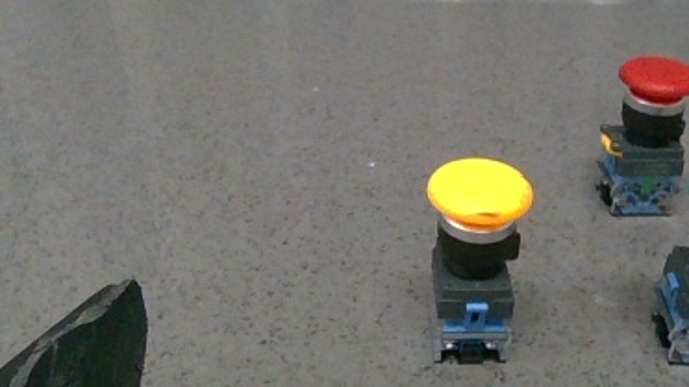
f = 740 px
is the gripper right of the yellow button seen at (484, 195)
Return a boolean. -> false
I'd like the distance from the camera to the yellow button seen at (484, 195). -> 27.1 cm from the camera.
Report the depth value at the red button seen at (660, 80). -> 34.8 cm from the camera.
side-to-side offset of the red button seen at (660, 80) from fingertips -> Close to 12.7 cm to the right.
